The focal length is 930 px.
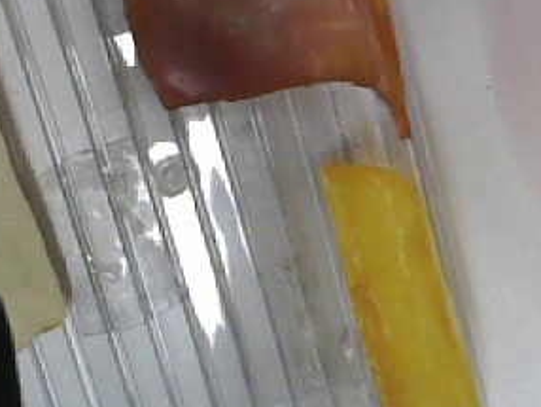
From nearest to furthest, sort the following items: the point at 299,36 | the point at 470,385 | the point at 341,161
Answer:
1. the point at 470,385
2. the point at 299,36
3. the point at 341,161

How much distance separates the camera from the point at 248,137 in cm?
26.3

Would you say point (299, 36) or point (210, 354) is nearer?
point (299, 36)

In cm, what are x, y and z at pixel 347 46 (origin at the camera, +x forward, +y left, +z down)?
(24.1, -2.0, -4.1)

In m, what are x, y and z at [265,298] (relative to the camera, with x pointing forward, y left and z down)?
(0.275, 0.001, 0.027)

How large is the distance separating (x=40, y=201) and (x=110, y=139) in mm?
25

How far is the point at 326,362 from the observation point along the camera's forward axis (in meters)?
0.280

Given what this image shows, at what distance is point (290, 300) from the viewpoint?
275 millimetres

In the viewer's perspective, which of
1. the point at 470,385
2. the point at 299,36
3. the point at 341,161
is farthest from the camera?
the point at 341,161

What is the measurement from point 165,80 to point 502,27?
0.095 m

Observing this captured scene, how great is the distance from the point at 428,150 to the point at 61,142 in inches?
3.99

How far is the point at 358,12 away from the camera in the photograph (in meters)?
0.236

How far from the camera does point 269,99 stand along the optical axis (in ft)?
0.853

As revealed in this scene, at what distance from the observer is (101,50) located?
25.8 cm

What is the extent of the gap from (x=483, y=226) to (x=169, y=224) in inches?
3.55

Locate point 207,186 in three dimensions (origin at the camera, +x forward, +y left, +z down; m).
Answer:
(0.267, 0.018, -0.005)

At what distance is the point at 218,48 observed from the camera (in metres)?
0.246

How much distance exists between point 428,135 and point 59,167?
10.2 cm

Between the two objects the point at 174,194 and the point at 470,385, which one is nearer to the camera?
the point at 470,385

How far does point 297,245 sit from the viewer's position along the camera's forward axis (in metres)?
0.271

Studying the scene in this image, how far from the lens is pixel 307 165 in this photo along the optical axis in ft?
0.868

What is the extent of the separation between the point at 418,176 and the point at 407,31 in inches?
1.65
